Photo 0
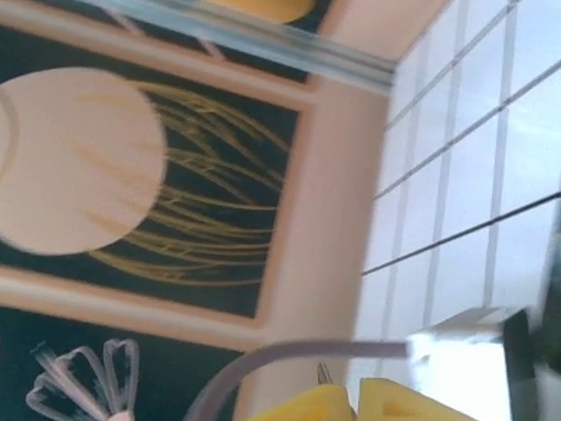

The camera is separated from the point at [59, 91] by 77.6 centimeters.
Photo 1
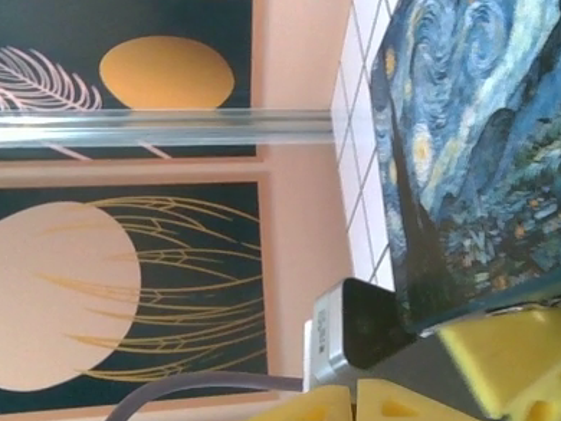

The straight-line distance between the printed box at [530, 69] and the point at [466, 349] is 7.8 centimeters.
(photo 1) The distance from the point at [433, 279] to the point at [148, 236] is 65.8 centimeters.
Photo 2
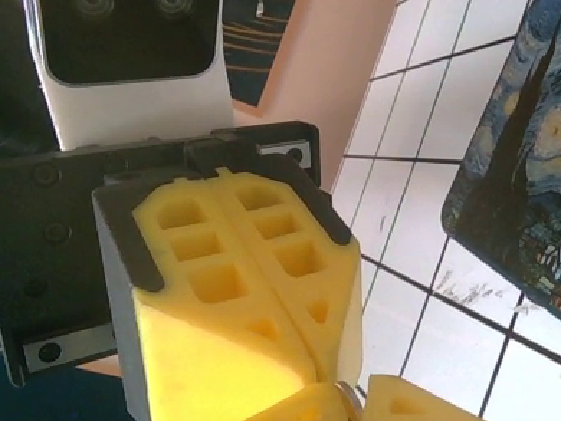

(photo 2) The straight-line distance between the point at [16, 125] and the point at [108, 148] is 7.2 centimeters.
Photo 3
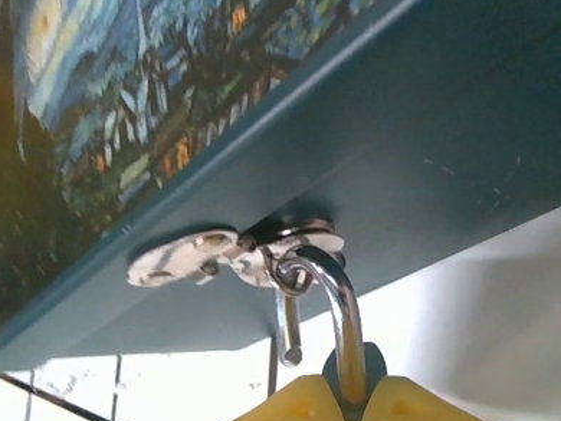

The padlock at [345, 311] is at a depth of 8.8 centimeters.
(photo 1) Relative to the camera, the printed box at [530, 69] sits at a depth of 12.6 centimeters.
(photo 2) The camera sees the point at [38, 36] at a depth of 13.4 centimeters.
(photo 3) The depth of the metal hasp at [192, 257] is 9.0 centimeters.
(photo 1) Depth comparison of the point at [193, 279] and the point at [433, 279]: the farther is the point at [193, 279].
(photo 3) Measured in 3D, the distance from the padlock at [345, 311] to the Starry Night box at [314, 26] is 4.7 centimeters.
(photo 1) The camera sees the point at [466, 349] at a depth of 15.6 centimeters.
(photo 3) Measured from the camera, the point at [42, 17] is 13.1 centimeters away.
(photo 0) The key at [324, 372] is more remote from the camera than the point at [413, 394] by 64.0 centimeters.
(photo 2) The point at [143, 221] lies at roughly 12.6 centimeters from the camera.
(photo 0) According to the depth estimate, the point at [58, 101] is 77.3 centimeters from the camera.
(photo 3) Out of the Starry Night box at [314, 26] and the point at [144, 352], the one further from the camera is the point at [144, 352].
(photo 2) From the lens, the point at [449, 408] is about 7.7 centimeters away.
